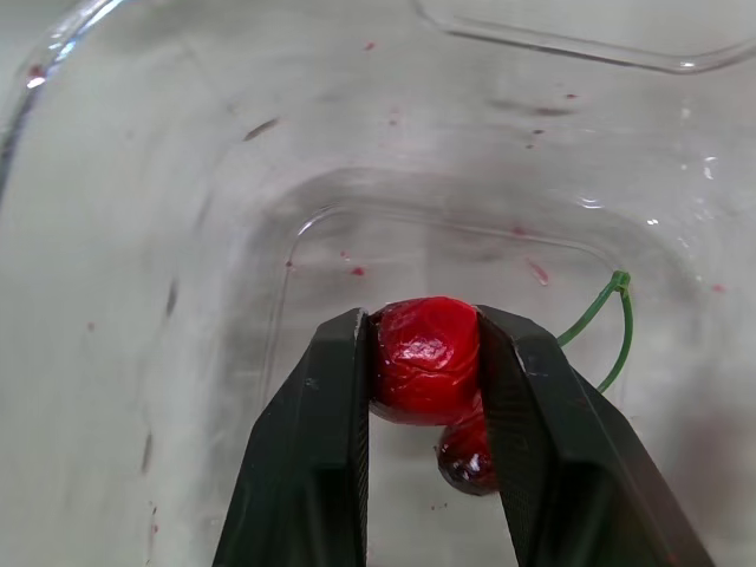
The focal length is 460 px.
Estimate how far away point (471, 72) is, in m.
0.132
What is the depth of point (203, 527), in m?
0.127
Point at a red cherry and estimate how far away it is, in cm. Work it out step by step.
Pixel: (427, 341)
Endpoints: (425, 298), (425, 424)
Apparent span = 424 - 298 = 126 px
Physical span ~ 2.4 cm
Distance = focal length * physical span / apparent span = 460 * 2.4 / 126 = 8.8 cm
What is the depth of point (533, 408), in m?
0.065
